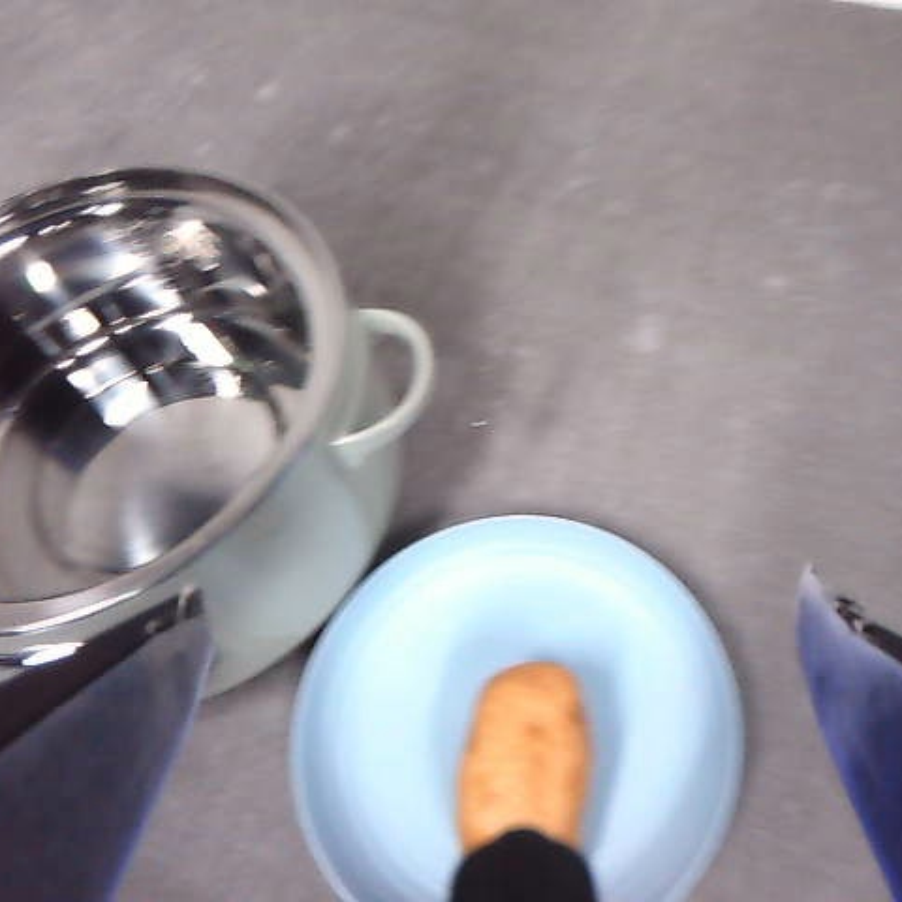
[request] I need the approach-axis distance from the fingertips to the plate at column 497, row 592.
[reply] 26.0 centimetres.
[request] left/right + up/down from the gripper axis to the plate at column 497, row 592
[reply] Left: 0.6 centimetres and down: 15.2 centimetres.
